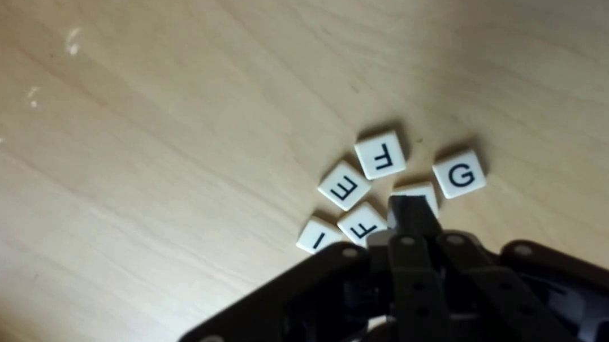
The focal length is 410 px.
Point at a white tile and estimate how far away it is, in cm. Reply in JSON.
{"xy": [379, 150], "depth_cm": 17.9}
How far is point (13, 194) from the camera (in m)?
0.214
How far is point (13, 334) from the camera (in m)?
0.263
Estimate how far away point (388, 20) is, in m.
0.160
